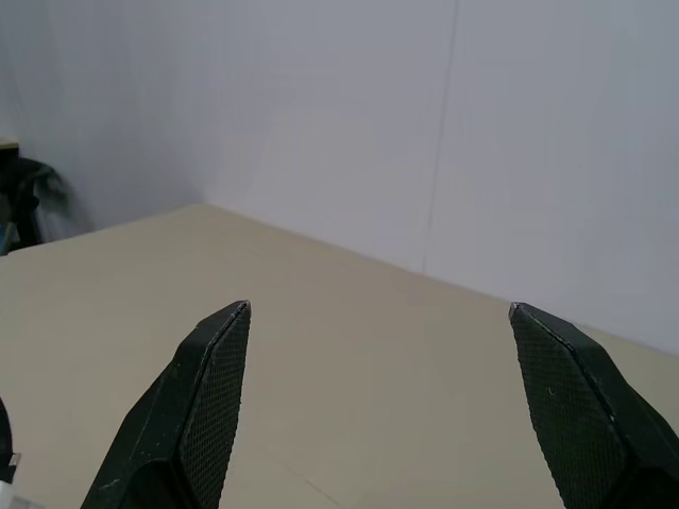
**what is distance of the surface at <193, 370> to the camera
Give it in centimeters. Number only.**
7.4

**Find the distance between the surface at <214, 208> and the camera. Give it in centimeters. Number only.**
91.4

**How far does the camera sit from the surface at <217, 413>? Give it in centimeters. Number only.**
7.8

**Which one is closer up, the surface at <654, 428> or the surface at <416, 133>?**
surface at <654, 428>

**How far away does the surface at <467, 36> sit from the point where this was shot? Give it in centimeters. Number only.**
49.3

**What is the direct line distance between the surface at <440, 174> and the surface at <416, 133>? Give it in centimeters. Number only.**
6.6

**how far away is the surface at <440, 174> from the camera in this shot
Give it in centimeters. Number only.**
56.8

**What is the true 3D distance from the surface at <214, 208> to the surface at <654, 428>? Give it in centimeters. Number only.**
91.8

